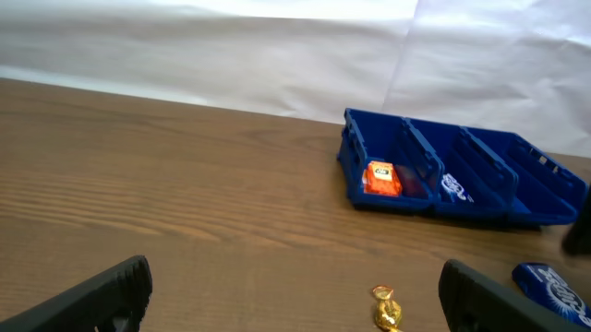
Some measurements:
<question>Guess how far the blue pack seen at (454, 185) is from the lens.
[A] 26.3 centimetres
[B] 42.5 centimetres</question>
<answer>B</answer>
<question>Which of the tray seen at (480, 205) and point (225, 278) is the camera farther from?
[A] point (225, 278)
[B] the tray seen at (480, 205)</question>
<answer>B</answer>
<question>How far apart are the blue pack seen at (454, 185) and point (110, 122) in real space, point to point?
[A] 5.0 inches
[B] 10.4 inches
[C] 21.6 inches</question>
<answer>C</answer>
